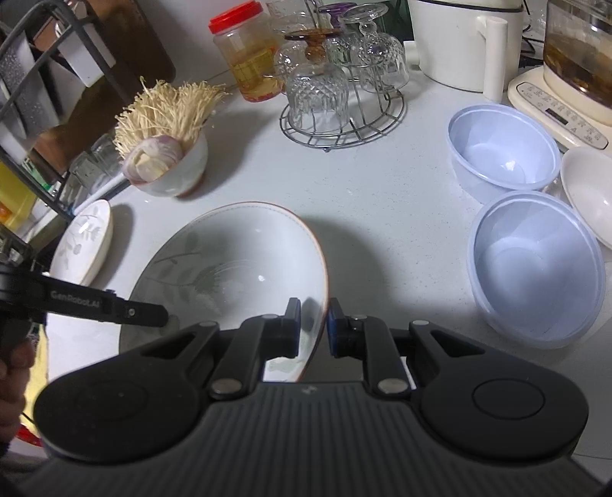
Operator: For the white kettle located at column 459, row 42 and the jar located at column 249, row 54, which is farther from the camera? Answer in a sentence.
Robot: Of the white kettle located at column 459, row 42 and the jar located at column 249, row 54, the more remote from the camera is the jar.
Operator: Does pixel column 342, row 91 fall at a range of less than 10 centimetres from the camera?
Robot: No.
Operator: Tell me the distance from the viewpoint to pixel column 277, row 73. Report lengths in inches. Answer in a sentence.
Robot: Pixel column 277, row 73 lies at roughly 13.3 inches from the camera.
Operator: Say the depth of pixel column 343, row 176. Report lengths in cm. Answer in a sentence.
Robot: The camera sees pixel column 343, row 176 at a depth of 29.0 centimetres.
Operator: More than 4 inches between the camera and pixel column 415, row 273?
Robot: Yes.
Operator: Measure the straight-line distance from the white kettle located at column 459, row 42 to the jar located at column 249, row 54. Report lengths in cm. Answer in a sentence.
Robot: The actual distance between the white kettle located at column 459, row 42 and the jar located at column 249, row 54 is close to 31.3 centimetres.
